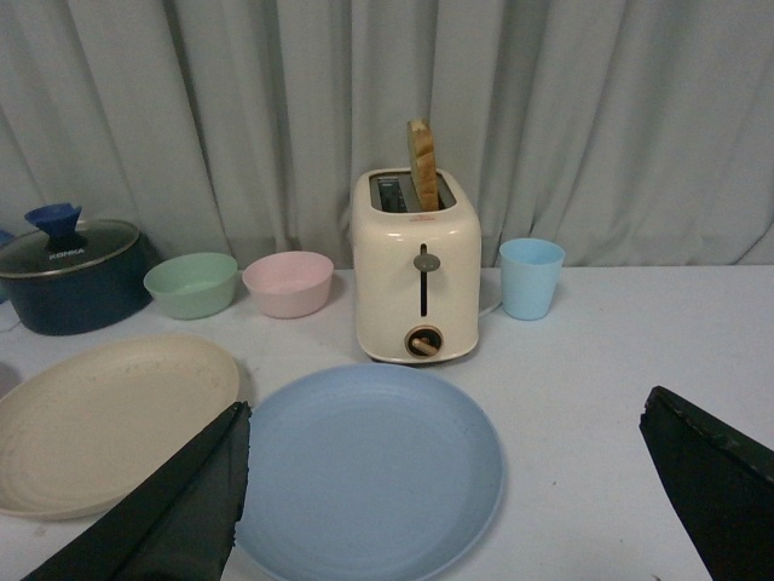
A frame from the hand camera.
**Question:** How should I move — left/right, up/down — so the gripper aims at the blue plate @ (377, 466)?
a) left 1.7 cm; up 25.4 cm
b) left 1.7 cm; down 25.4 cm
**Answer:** b)

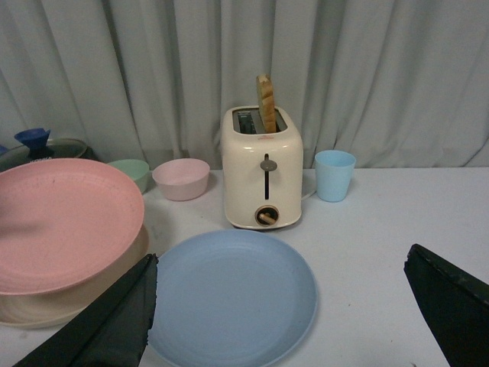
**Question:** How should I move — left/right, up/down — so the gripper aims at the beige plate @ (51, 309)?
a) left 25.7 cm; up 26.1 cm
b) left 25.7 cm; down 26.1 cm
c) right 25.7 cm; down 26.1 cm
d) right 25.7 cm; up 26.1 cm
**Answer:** b)

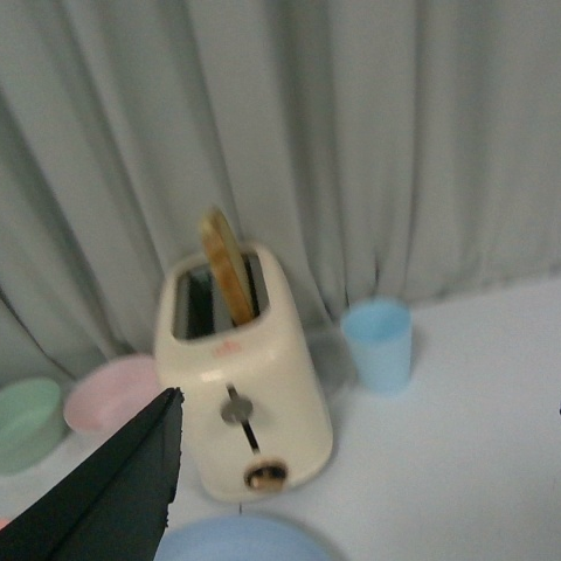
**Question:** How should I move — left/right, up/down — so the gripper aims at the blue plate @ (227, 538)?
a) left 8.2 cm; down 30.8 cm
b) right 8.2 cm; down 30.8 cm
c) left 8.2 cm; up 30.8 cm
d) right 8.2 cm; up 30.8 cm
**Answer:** a)

